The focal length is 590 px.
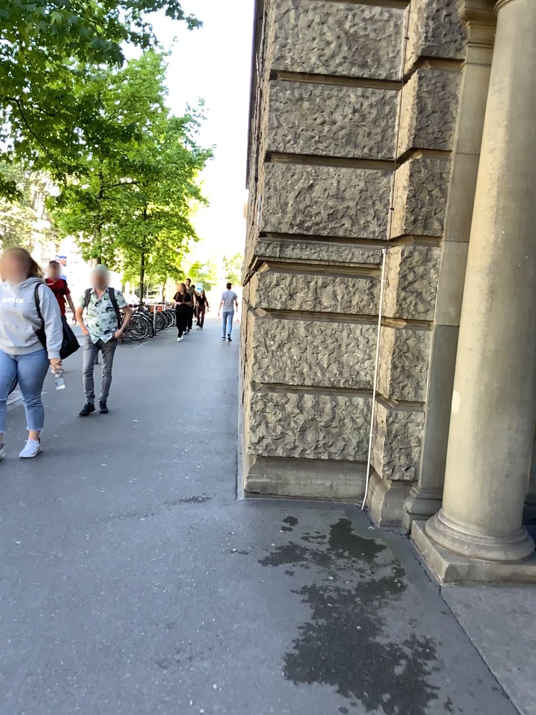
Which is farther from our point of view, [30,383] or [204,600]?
[30,383]

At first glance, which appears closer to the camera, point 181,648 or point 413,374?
point 181,648

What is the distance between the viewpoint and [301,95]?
3.85 meters

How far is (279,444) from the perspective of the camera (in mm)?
4113

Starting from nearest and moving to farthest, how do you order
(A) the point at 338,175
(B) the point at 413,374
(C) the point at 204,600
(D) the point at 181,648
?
(D) the point at 181,648 → (C) the point at 204,600 → (B) the point at 413,374 → (A) the point at 338,175

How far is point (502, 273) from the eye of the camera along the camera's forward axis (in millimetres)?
2945

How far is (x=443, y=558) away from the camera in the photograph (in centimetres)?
311

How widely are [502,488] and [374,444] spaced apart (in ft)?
3.42

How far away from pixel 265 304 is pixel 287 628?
2071mm

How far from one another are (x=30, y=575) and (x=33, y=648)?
594 millimetres

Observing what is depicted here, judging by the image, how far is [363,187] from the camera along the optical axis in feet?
12.9

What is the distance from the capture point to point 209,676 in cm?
220

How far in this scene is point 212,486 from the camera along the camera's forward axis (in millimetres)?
4273

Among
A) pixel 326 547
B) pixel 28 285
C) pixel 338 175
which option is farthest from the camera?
pixel 28 285

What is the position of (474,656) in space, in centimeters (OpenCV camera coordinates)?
(84, 123, 243)

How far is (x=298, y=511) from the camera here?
388 centimetres

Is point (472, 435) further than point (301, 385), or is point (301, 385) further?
point (301, 385)

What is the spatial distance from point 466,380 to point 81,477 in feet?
8.93

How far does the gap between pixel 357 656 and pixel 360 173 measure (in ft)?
9.41

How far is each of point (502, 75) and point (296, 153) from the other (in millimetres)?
1332

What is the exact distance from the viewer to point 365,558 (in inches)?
129

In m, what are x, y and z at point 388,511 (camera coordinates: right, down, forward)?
(0.77, 1.01, 3.86)

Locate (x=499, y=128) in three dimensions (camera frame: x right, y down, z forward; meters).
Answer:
(1.17, -1.15, 3.02)
